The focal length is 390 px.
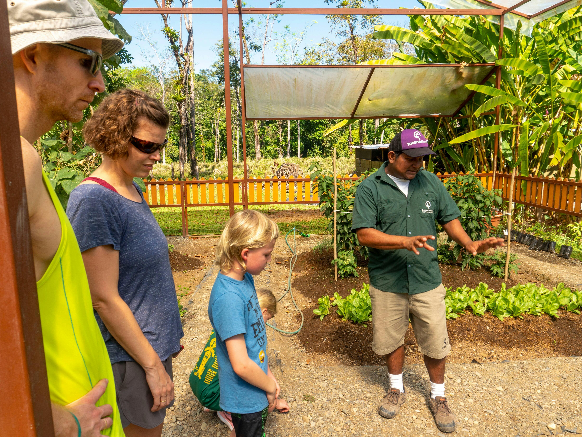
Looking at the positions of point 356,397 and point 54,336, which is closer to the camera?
point 54,336

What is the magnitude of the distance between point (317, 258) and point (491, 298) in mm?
2871

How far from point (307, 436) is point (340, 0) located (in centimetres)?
2982

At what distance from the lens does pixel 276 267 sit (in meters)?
6.54

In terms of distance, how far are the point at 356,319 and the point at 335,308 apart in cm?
46

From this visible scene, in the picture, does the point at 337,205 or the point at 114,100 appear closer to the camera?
the point at 114,100

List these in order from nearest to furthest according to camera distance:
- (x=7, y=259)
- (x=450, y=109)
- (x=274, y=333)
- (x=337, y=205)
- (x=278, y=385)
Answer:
1. (x=7, y=259)
2. (x=278, y=385)
3. (x=274, y=333)
4. (x=337, y=205)
5. (x=450, y=109)

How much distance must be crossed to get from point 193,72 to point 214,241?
789 inches

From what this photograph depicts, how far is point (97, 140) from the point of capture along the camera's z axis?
4.73 ft

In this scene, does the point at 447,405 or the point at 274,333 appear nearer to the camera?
the point at 447,405

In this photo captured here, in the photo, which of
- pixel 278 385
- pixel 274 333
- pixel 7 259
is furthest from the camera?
pixel 274 333

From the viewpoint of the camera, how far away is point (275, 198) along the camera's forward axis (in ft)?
30.5

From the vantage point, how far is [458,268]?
602 centimetres

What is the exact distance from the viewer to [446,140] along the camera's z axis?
10.3 meters

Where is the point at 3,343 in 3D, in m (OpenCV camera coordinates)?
(-0.38, 0.16, 0.51)

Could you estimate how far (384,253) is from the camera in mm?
2817

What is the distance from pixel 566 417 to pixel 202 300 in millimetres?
3612

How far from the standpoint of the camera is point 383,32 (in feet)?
30.5

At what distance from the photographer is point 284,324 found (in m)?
4.55

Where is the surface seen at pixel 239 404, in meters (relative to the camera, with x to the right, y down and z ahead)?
(-0.23, 0.84, 1.76)

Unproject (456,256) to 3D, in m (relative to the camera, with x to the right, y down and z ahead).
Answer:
(2.55, 0.59, 5.98)

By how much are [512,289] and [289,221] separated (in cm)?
637

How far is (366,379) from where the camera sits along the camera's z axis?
127 inches
